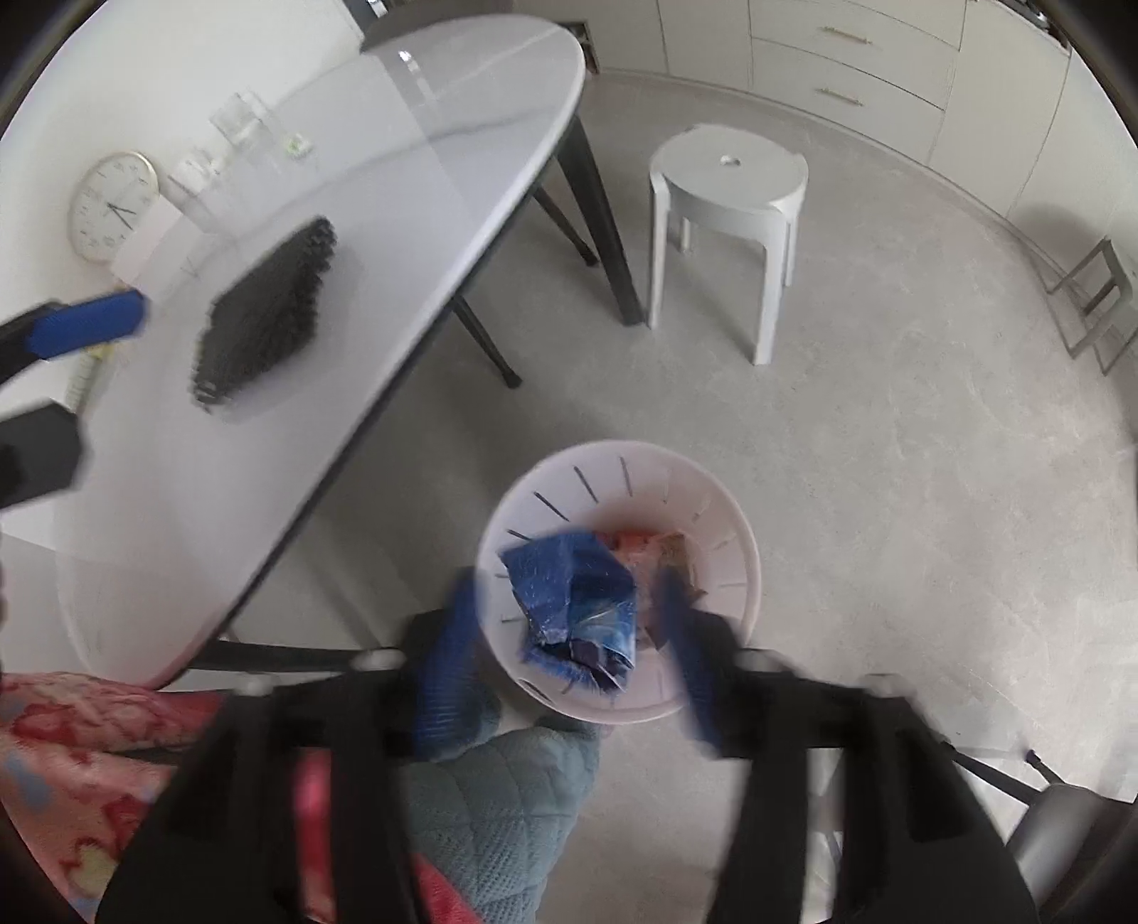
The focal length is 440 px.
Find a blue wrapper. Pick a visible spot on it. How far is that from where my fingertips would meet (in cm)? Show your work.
Where the fingertips would meet: pixel (570, 590), depth ~ 12.9 cm
Blue wrapper: pixel (575, 591), depth ~ 9.8 cm
Ahead = object depth - fingertip depth = 9.8 - 12.9 = -3.1 cm
Right of the fingertips ~ 0.1 cm
Down from the fingertips ~ -0.9 cm
Distance = sqrt(ahead**2 + right**2 + down**2) = sqrt((-3.1)**2 + 0.1**2 + (-0.9)**2) = 3.2 cm
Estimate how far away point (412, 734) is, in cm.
6.0
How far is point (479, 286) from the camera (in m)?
1.189
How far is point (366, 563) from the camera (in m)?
1.009
